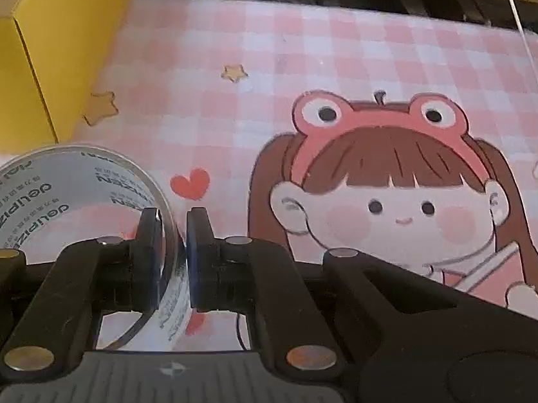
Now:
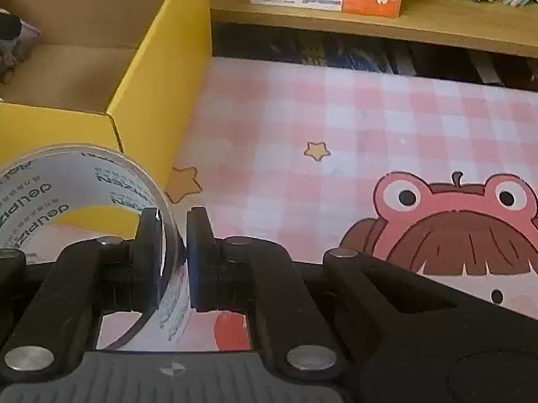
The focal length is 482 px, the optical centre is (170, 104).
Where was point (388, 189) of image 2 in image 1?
[307, 106]
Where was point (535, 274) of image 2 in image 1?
[468, 188]
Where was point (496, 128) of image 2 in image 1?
[421, 52]
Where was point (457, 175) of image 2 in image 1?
[380, 94]
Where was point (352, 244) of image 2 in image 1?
[271, 159]
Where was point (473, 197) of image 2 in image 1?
[397, 114]
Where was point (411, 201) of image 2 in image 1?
[331, 117]
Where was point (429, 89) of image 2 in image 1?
[350, 17]
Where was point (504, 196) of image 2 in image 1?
[431, 114]
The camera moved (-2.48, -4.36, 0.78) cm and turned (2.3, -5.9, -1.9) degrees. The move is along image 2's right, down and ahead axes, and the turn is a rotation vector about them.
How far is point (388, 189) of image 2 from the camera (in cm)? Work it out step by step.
Same point in image 1: (307, 106)
Lens distortion: too large to triangulate
Depth by eye ≈ 32.4 cm
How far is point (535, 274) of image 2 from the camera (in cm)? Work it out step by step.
Same point in image 1: (468, 188)
Lens distortion: too large to triangulate
Depth by eye ≈ 24.6 cm
